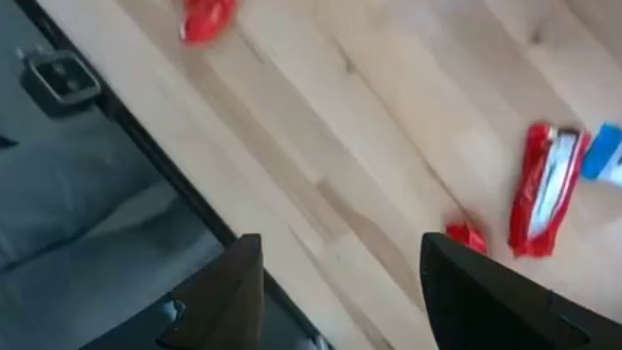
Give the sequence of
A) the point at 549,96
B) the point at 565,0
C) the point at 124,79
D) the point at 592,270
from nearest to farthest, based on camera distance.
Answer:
the point at 565,0 → the point at 549,96 → the point at 592,270 → the point at 124,79

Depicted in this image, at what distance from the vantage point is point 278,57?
1.148ft

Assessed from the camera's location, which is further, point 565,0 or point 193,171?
point 193,171

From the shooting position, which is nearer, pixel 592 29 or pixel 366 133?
pixel 592 29

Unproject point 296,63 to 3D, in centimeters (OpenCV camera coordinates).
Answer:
(-1.1, -8.2, 34.6)

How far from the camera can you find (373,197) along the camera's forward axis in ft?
1.19

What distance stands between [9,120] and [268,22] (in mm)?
1819

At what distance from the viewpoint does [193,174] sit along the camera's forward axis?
422 mm

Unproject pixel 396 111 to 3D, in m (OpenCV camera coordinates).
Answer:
(0.060, -0.044, 0.331)

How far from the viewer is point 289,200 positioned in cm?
39.3

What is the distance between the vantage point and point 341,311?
1.360ft

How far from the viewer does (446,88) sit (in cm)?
31.2

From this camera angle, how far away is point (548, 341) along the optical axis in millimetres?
62

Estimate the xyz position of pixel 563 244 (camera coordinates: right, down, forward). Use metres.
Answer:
(0.171, 0.047, 0.319)

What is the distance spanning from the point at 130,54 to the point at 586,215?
37.0 centimetres

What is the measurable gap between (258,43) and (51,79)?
0.18 meters

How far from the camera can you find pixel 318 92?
0.35 meters

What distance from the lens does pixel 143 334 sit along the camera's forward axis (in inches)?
2.40

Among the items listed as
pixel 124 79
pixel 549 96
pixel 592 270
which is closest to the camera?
pixel 549 96

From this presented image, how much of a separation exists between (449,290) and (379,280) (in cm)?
30.6

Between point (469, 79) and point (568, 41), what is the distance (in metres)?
0.06

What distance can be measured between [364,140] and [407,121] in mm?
35
